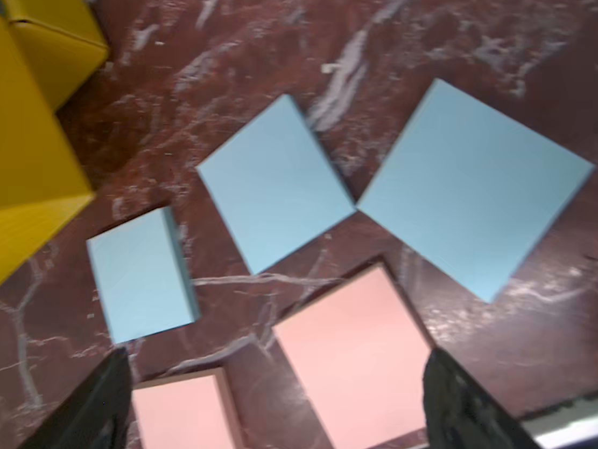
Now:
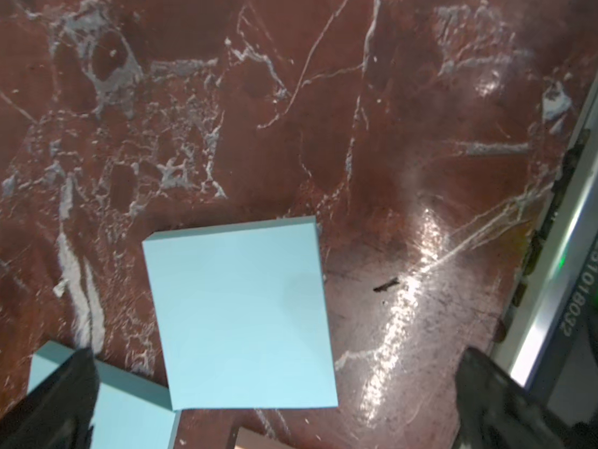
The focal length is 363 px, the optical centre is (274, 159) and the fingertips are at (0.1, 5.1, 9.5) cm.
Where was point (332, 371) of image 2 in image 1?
[506, 278]
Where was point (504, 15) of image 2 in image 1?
out of view
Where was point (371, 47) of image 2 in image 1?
out of view
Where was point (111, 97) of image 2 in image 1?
out of view
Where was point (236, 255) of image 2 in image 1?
[503, 142]
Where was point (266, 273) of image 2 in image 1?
[515, 174]
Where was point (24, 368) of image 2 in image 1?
[258, 101]
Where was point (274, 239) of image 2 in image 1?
[546, 154]
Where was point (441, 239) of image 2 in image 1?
out of view
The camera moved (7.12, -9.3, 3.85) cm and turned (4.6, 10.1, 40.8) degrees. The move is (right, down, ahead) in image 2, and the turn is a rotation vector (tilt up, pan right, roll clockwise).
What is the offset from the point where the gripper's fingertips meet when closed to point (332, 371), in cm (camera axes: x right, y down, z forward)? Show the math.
Match in image 1: (506, 278)
Lens distortion: small
With the camera's turn undone = (506, 278) rotated by (-4.6, -10.1, -40.8) degrees = (458, 149)
Disparity in y = 149 − 371 = -222 px
Pixels from centre = 149 − 159 = -10 px
Depth = (focal length × move down − pixels from centre × move ahead) ÷ disparity = (363 × (-9.3) − (-10) × 3.85) ÷ (-222) = (-3375.9 − (-38.5)) ÷ (-222) = -3337.4 ÷ (-222) = 15.0 cm
Right of the camera ≈ 2.4 cm
Down from the camera ≈ 8.2 cm
From the fingertips = (right, down, depth) − fingertips = (2.4, 8.2, 15.0) − (0.1, 5.1, 9.5) = (2.3, 3.1, 5.5) cm
Would the fingertips close on that exact spot? no
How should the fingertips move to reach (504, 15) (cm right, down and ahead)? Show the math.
Match in image 1: out of view, so can't triangulate
Depth ≈ 13.7 cm
Right of the camera ≈ 8.7 cm
Down from the camera ≈ -5.1 cm
From the fingertips = (right, down, depth) − fingertips = (8.7, -5.1, 13.7) − (0.1, 5.1, 9.5) = (8.6, -10.2, 4.2) cm
Would the fingertips close on that exact spot? no
